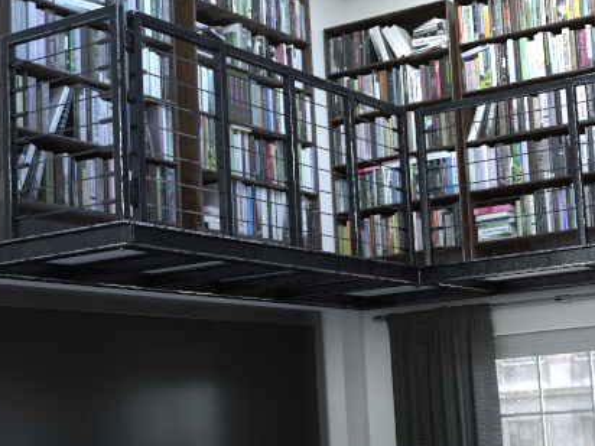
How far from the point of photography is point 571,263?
6101mm

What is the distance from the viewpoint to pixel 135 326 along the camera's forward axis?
6290 millimetres

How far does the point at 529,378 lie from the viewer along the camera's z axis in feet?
24.0

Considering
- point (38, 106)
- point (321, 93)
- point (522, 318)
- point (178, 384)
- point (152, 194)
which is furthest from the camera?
point (321, 93)

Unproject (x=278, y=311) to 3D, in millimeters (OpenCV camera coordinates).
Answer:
(-107, 501, 7287)

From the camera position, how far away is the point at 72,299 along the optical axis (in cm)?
596

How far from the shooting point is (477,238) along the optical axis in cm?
720

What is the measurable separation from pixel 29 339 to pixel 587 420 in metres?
3.17

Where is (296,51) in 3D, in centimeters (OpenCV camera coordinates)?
(0, -95, 713)

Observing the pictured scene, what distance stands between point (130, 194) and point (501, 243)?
115 inches

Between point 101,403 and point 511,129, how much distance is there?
2.73 m

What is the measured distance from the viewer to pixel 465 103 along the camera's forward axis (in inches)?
257

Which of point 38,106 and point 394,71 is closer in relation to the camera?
point 38,106

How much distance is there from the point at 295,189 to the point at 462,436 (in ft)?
7.43

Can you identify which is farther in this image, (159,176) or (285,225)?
(285,225)

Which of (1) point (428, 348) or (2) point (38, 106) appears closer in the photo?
(2) point (38, 106)

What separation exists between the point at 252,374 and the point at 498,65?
7.26ft

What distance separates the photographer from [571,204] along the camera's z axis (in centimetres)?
683

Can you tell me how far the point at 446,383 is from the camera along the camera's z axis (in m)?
7.35

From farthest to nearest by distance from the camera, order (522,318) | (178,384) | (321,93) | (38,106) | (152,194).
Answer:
(321,93) > (522,318) > (178,384) > (152,194) > (38,106)

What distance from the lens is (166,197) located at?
19.7 ft

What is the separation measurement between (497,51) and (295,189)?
6.69ft

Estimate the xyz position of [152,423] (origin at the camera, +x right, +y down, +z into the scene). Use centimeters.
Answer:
(-70, 98, 630)
